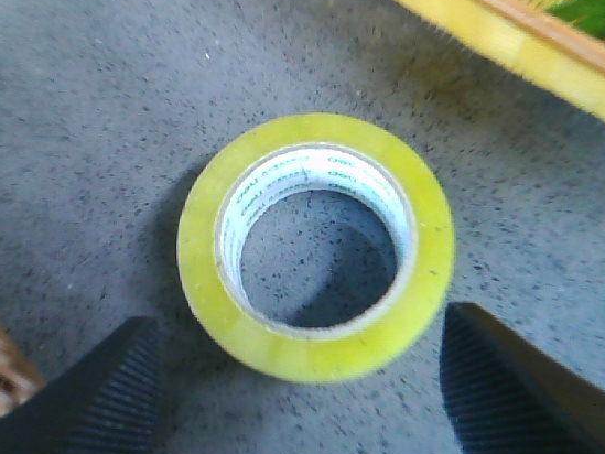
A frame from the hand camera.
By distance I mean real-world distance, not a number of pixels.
(1) how far away is pixel (141, 118) from pixel (568, 14)
Solution: 23.1 cm
(2) Going by depth from the camera, is pixel (468, 262) the nearer one relative to pixel (141, 118)?
Solution: Yes
(3) What's the distance to pixel (568, 14) from the camera position?
Solution: 27.3 cm
(4) How far are pixel (380, 147) and pixel (468, 262) from each other?
Solution: 7.1 cm
